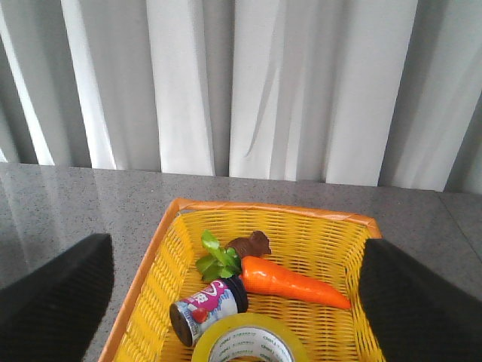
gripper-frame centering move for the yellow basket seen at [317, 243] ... 104 millimeters right, 202 millimeters down.
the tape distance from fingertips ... 293 millimeters.
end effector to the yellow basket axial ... 352 millimeters.
